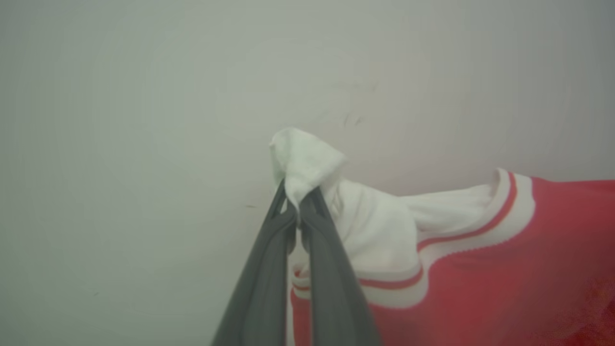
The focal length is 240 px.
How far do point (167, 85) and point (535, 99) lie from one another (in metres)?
0.356

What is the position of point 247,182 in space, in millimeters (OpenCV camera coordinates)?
(-63, 19, 249)

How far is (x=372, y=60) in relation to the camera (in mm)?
221

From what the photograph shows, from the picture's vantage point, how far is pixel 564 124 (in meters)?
0.225

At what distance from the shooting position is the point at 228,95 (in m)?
0.226

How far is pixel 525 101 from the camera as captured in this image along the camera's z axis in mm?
221

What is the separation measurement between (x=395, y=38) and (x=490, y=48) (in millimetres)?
93

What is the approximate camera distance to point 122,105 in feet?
0.723

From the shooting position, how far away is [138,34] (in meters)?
0.203

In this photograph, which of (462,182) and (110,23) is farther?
(462,182)

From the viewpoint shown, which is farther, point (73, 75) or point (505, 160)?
point (505, 160)

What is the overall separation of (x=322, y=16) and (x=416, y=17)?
0.288 feet

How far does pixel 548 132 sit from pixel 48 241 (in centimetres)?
54.1

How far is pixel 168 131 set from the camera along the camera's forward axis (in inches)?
9.13

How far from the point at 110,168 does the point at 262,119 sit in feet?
0.535

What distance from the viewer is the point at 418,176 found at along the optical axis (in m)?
0.247

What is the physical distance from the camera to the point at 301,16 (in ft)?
0.693

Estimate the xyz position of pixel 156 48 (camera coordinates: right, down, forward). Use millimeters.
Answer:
(-135, -104, 207)

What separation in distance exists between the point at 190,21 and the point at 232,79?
59mm

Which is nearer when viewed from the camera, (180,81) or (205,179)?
(180,81)

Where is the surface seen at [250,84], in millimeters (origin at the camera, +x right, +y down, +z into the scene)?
(-53, -76, 223)
